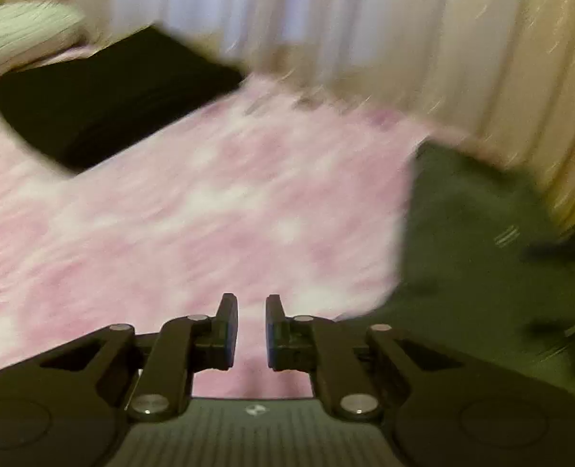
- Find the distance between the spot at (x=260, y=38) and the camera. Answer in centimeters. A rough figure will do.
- It's roughly 100 centimeters from the lens.
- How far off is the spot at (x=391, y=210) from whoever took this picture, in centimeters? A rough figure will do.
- I'd say 35 centimeters.
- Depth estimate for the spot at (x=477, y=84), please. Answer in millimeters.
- Maybe 909 millimeters.
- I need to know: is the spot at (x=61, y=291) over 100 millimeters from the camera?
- yes
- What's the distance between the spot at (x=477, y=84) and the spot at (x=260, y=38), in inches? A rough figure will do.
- Somewhere around 27 inches.
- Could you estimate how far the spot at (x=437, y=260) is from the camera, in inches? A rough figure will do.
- Looks like 10 inches.
